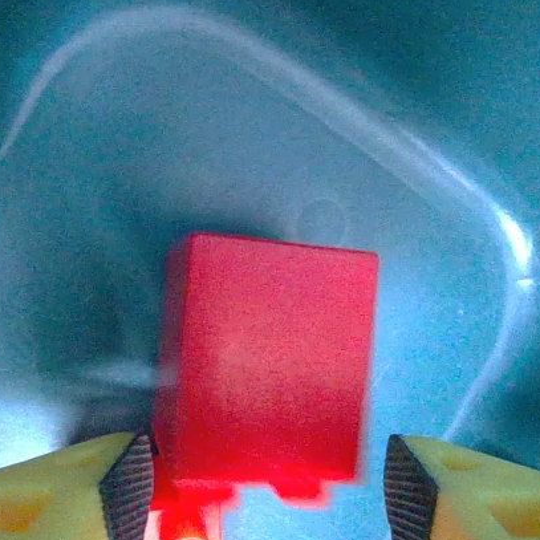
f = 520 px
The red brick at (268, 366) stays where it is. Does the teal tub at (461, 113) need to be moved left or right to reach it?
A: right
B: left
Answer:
B
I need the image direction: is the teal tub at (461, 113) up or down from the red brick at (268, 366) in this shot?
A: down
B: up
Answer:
B
